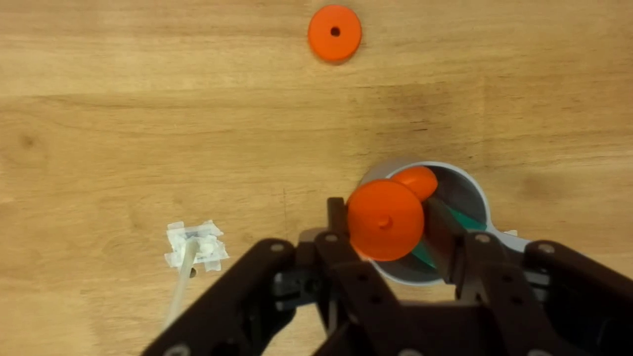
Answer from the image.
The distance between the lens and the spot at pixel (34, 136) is 26cm.
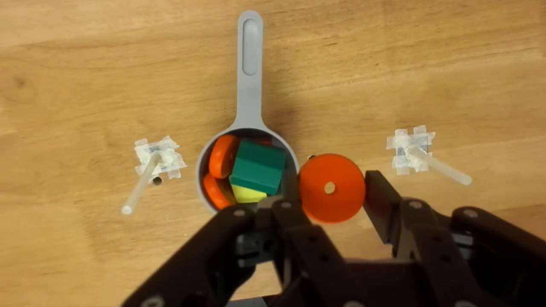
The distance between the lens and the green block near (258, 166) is 24cm.
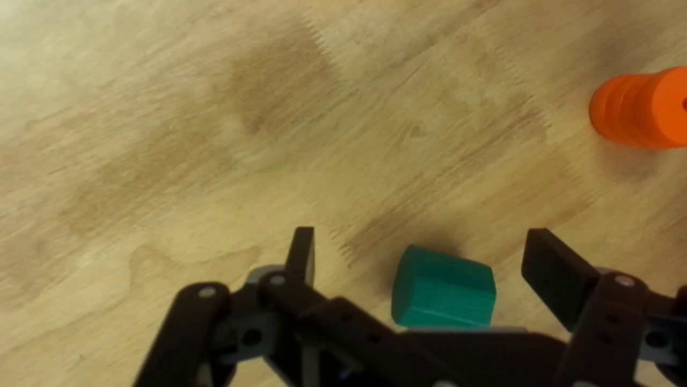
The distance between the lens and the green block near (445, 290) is 18cm.
